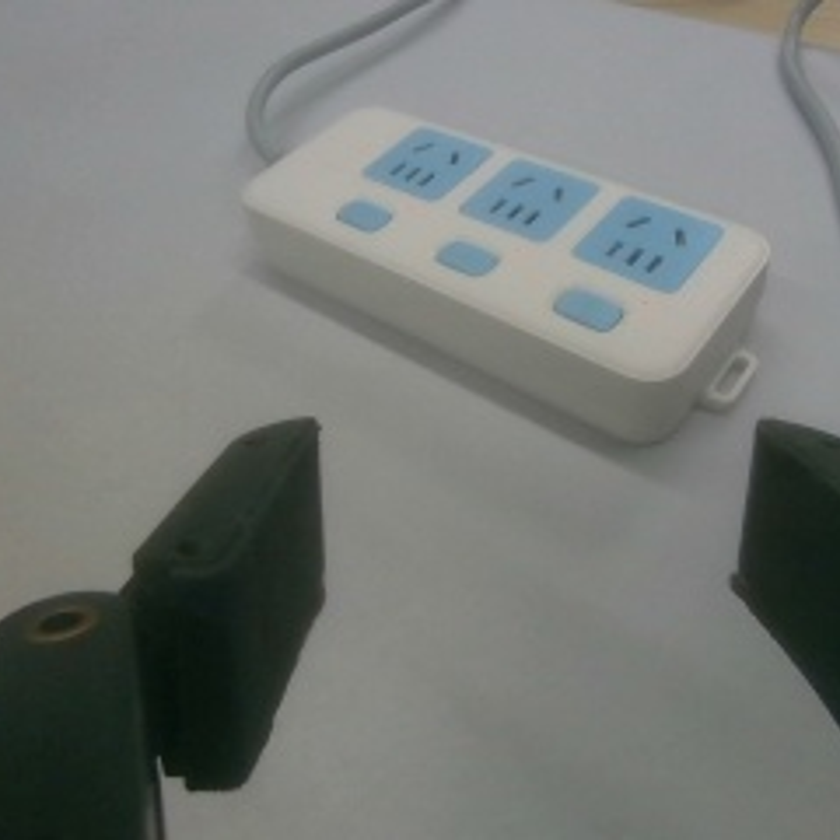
> Depth to the white power strip, please.
0.216 meters
> Please estimate the real-world length of the white power strip, taking its longest visible dimension.
0.173 meters
